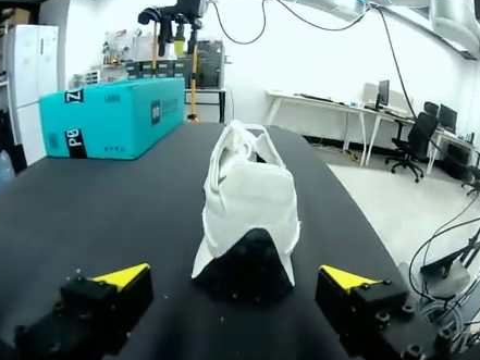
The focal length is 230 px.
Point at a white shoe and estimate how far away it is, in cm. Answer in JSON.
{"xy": [248, 196], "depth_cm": 14.3}
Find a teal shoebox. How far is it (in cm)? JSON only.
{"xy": [112, 116], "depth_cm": 39.7}
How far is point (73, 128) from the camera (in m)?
0.407
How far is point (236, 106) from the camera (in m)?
3.081
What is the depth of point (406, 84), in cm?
258.6
